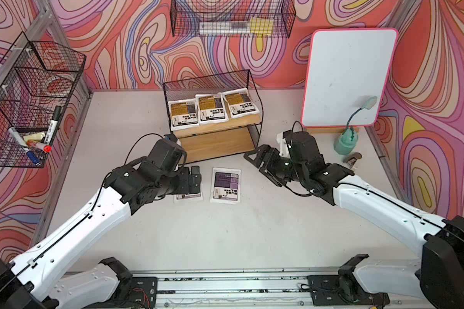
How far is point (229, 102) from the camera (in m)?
0.937
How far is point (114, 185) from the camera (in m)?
0.525
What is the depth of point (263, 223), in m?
0.874
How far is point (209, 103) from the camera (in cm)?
92.8
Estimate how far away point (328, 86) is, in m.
0.978
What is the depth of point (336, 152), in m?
1.028
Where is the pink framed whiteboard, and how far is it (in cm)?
(340, 75), 96.3 cm
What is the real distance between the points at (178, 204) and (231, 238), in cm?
19.4
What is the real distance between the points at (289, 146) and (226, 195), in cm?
34.1
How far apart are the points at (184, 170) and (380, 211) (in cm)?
40.9
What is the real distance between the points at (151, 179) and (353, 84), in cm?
77.6
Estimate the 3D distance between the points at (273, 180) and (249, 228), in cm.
20.4
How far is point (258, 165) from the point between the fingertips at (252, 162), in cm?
9.0
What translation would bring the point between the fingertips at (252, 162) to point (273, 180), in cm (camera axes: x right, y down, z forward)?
4.6, 3.5, -7.6
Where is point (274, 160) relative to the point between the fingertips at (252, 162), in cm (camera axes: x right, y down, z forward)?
4.4, -2.2, -9.0
